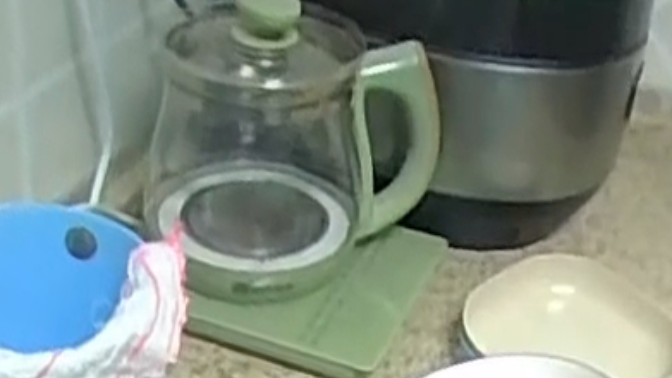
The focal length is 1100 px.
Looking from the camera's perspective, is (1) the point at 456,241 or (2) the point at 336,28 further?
(1) the point at 456,241

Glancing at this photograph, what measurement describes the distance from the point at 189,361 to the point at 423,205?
220mm

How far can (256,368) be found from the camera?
756mm

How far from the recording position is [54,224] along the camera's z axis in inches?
26.24

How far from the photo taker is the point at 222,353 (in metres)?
0.763

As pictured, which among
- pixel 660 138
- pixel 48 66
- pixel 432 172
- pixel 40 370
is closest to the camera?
pixel 40 370

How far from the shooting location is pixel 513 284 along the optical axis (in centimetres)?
80.1

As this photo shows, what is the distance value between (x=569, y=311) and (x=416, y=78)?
0.212 metres

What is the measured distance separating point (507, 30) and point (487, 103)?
76 mm

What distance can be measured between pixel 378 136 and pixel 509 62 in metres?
0.106

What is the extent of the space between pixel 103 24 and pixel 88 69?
33 millimetres

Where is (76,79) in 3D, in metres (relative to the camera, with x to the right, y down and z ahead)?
(-0.181, -0.076, 0.777)

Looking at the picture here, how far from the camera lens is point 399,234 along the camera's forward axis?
861 millimetres

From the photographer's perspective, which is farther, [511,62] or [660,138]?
[660,138]

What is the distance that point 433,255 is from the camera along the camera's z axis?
870 mm

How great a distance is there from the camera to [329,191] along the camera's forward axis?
2.711ft

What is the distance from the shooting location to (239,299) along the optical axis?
762mm

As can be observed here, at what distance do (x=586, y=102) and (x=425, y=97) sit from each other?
17.3 cm

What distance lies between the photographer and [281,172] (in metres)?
0.820

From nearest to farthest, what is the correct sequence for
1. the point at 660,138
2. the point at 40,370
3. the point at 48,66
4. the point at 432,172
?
the point at 40,370, the point at 48,66, the point at 432,172, the point at 660,138

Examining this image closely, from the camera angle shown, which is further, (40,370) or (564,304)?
(564,304)

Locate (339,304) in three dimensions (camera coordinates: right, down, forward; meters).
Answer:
(0.002, 0.083, 0.791)

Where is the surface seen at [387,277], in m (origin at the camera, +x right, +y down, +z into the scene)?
(0.039, 0.067, 0.838)
